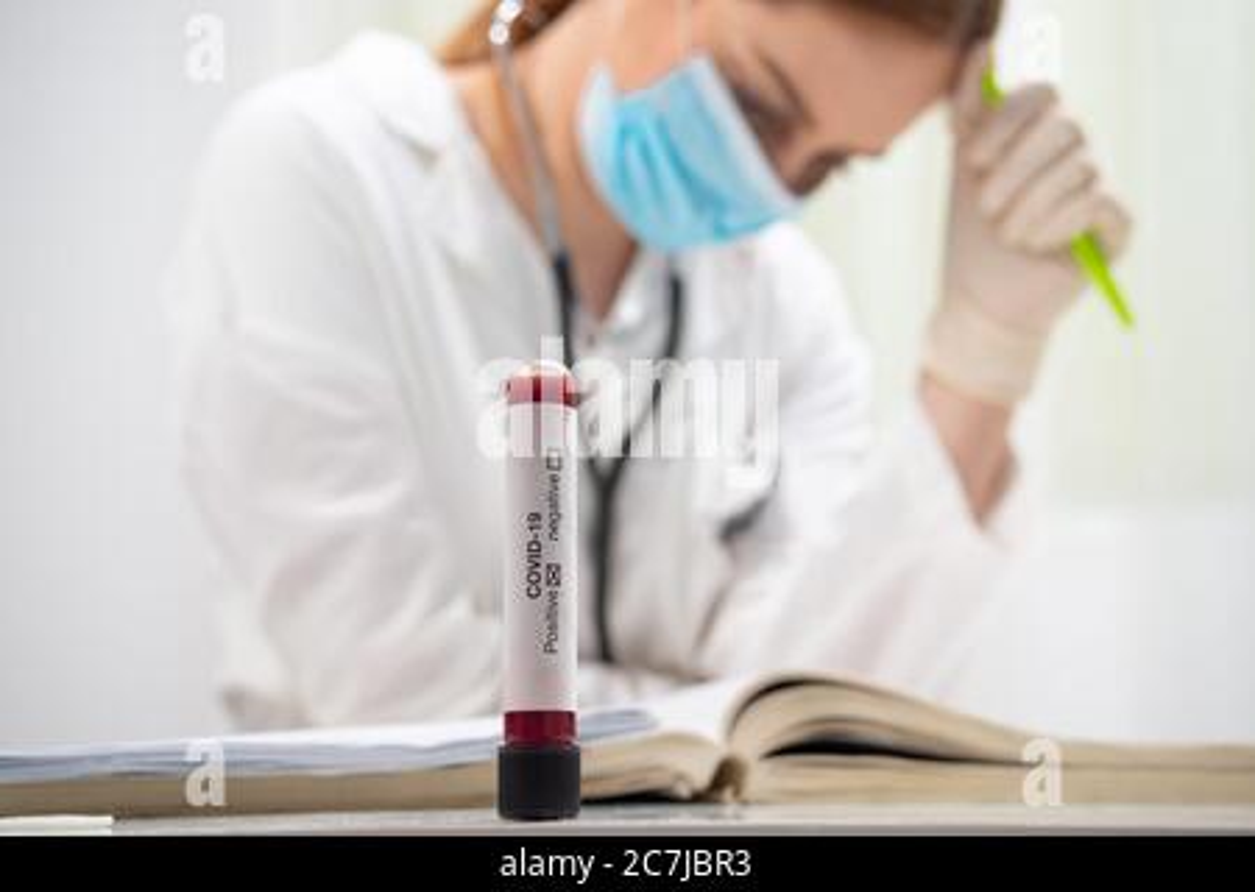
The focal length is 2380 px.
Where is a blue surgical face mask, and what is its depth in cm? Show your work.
Position in the image: (679, 160)
Edges: (587, 90), (768, 224)
Span in the image = sqrt((768 - 587)^2 + (224 - 90)^2) = 225 px
Real span ≈ 10.1 cm
Distance = focal length * real span / span in the image = 2380 * 10.1 / 225 = 106.8 cm
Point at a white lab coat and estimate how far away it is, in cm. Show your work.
Position in the image: (397, 405)
Edges: (174, 288), (971, 623)
Span in the image = sqrt((971 - 174)^2 + (623 - 288)^2) = 865 px
Real span ≈ 38.2 cm
Distance = focal length * real span / span in the image = 2380 * 38.2 / 865 = 105.1 cm
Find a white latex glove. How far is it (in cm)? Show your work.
Position in the image: (1013, 238)
Edges: (988, 402), (1036, 87)
Span in the image = sqrt((1036 - 988)^2 + (402 - 87)^2) = 319 px
Real span ≈ 14.6 cm
Distance = focal length * real span / span in the image = 2380 * 14.6 / 319 = 108.9 cm
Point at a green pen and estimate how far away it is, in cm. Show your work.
Position in the image: (1083, 241)
Edges: (985, 71), (1133, 327)
Span in the image = sqrt((1133 - 985)^2 + (327 - 71)^2) = 296 px
Real span ≈ 13.6 cm
Distance = focal length * real span / span in the image = 2380 * 13.6 / 296 = 109.4 cm
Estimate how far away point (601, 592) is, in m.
1.068
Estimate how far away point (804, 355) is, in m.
1.127
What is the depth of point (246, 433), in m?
1.023
